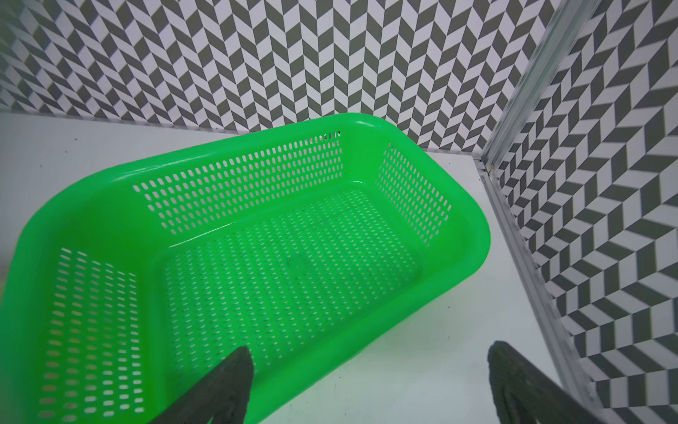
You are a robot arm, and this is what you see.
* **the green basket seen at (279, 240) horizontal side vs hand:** Left
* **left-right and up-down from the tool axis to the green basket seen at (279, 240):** Left: 104 millimetres, then down: 83 millimetres
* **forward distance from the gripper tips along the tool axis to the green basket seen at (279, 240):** 217 millimetres
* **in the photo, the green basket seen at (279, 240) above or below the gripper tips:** Above
